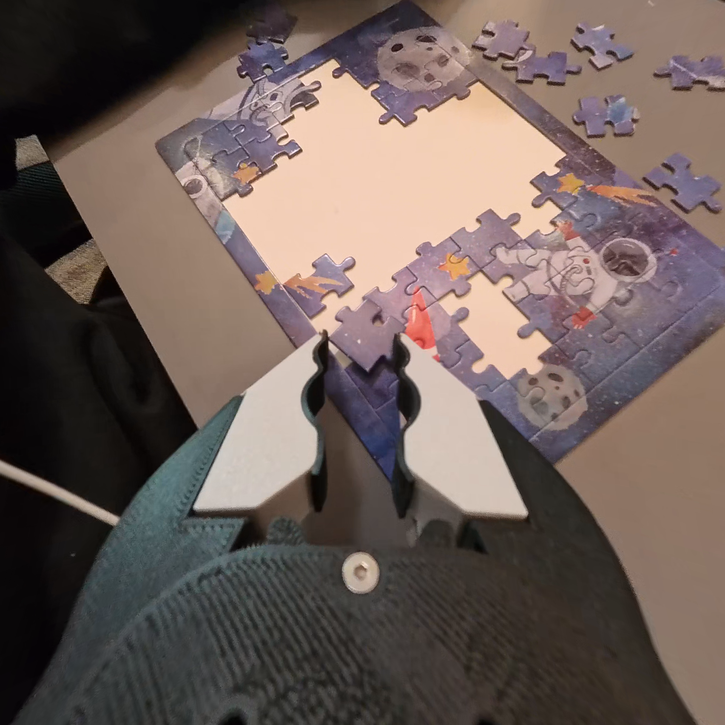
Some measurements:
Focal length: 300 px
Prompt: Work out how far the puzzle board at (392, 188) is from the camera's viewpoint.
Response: Around 18.9 centimeters.

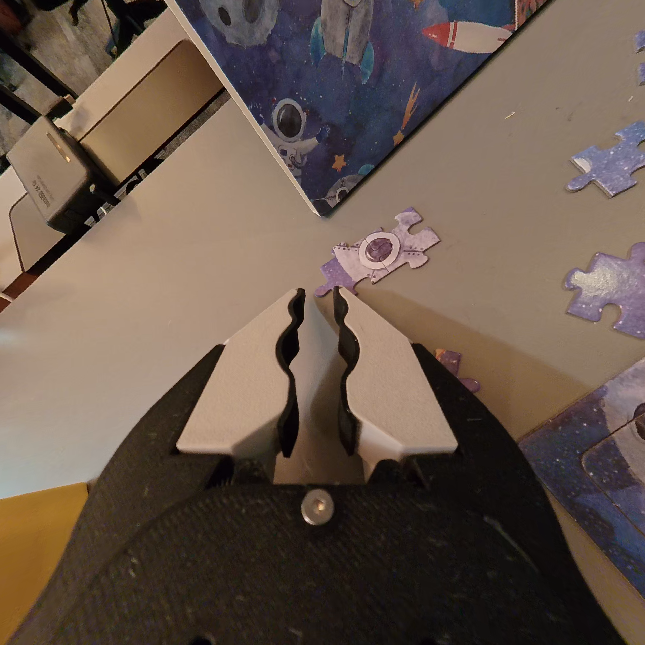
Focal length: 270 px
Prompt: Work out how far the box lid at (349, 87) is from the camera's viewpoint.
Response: Around 13.2 centimeters.

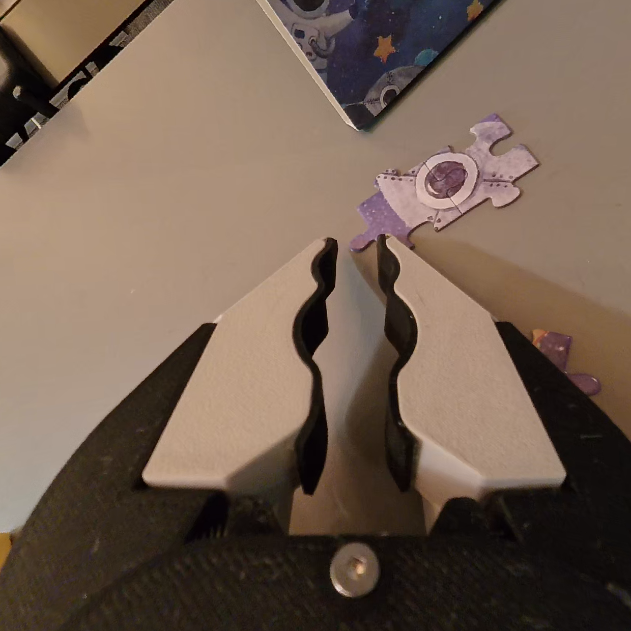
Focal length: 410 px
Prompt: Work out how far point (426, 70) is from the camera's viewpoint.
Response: Around 15.6 centimeters.

